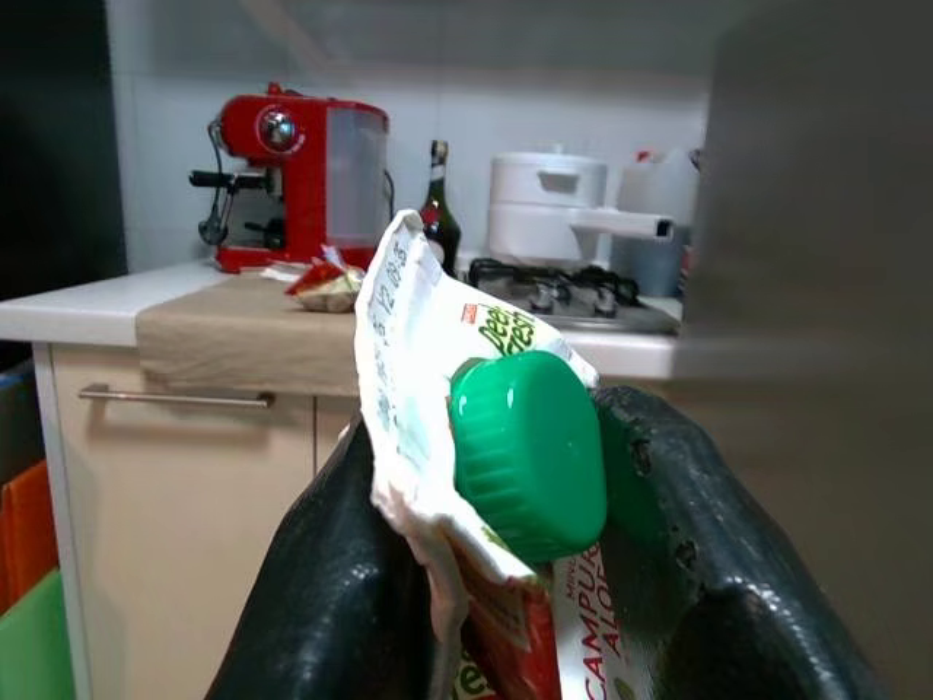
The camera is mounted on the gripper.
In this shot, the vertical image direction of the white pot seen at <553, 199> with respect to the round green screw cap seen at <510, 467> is up.
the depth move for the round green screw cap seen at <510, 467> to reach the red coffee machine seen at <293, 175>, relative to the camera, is farther
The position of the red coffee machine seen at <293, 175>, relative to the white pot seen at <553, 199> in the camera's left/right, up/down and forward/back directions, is 15.5 inches left, 1.6 inches up and 0.7 inches forward.
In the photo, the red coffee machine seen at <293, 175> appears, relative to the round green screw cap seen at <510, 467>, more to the left.
